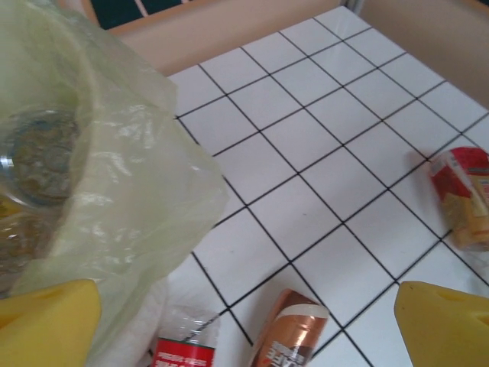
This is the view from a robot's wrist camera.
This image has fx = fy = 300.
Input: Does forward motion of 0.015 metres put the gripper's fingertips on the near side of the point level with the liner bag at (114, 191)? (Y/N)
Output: Y
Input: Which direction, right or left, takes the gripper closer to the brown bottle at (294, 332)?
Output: right
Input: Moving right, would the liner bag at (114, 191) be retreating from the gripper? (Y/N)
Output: N
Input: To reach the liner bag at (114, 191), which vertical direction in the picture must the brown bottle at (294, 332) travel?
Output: up
